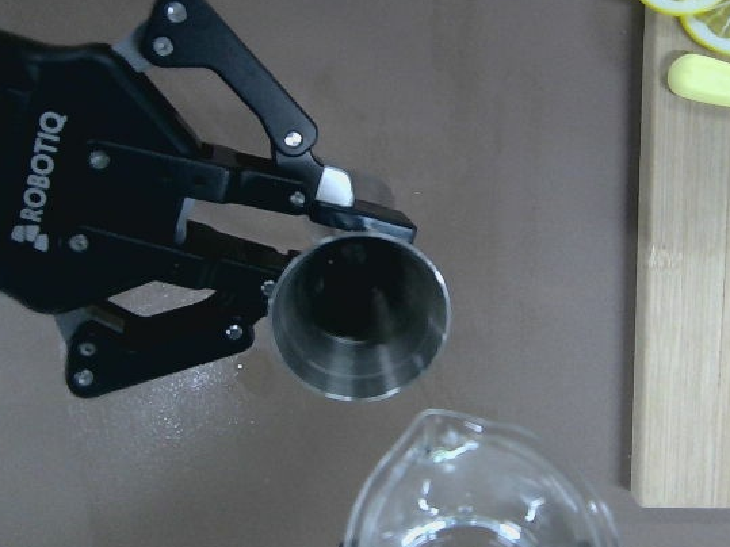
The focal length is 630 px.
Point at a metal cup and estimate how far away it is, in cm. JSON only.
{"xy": [337, 336], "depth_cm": 18.8}
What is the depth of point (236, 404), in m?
0.372
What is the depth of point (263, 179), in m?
0.193
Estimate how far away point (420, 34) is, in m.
0.344
